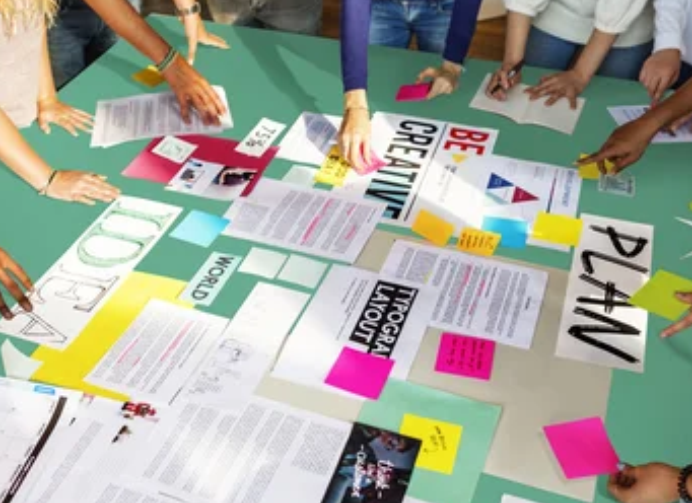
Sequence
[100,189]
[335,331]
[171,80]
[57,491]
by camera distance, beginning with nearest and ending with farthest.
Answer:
[57,491]
[335,331]
[100,189]
[171,80]

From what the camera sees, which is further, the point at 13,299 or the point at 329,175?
the point at 329,175

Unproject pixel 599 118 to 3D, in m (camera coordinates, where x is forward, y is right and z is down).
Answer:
(1.85, 0.55, -0.29)

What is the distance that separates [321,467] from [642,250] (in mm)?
721

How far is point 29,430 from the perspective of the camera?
1181mm

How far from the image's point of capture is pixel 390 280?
56.6 inches

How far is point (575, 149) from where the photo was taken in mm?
1761

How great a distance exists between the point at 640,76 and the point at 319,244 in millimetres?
963

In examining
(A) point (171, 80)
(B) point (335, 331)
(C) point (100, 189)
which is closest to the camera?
(B) point (335, 331)

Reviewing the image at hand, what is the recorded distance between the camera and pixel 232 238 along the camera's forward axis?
59.9 inches

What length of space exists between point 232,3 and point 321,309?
1.26 metres

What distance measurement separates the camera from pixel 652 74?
1935mm

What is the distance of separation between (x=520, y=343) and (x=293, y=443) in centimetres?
39

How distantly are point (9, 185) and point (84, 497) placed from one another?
28.9 inches

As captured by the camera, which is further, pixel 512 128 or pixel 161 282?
pixel 512 128

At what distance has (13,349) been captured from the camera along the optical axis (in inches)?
51.0

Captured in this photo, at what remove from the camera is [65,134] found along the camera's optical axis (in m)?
1.77

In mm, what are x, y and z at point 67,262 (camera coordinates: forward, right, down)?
(1455, -467, 18)

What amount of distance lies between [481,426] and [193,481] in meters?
0.39

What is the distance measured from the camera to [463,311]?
4.51 ft

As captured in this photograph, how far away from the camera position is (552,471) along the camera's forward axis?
114 cm

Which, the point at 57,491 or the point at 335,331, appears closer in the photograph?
the point at 57,491

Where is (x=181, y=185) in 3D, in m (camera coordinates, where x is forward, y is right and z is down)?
(1.64, -0.31, -0.13)
